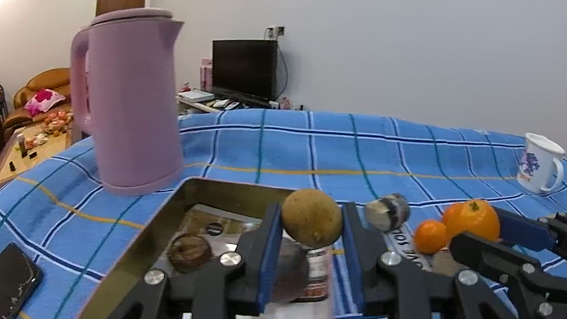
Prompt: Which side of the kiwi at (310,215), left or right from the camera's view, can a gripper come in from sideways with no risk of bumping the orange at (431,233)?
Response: Left

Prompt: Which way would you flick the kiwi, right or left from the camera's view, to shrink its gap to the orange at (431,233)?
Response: Right

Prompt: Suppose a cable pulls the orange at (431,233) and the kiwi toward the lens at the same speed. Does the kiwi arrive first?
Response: Yes

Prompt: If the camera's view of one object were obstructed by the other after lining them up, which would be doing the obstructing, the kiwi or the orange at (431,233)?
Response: The kiwi

